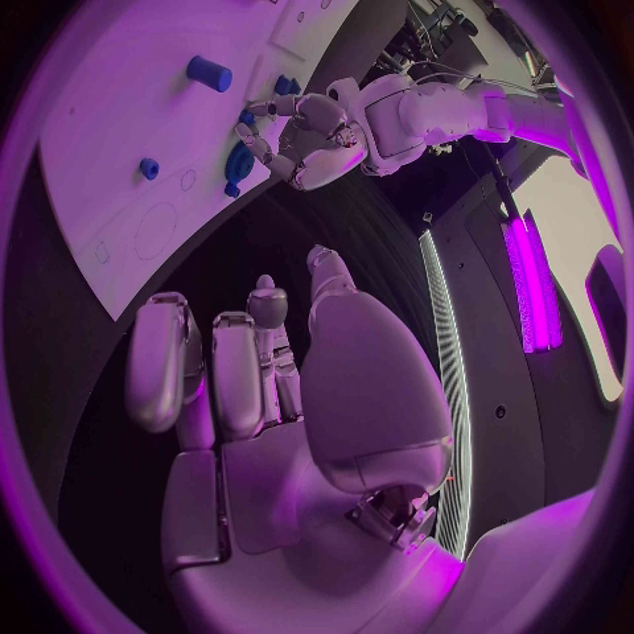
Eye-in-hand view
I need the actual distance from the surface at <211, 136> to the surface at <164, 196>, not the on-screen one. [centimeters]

Just about 7.8 centimeters.

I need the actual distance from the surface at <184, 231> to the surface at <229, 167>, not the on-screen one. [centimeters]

Just about 9.8 centimeters.

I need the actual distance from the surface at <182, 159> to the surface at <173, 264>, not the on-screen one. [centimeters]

Just about 15.1 centimeters.

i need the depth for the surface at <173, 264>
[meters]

Roughly 0.234 meters from the viewpoint.

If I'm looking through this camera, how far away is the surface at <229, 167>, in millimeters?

Around 207 millimeters.

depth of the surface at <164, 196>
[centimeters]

Its depth is about 13.6 centimeters.

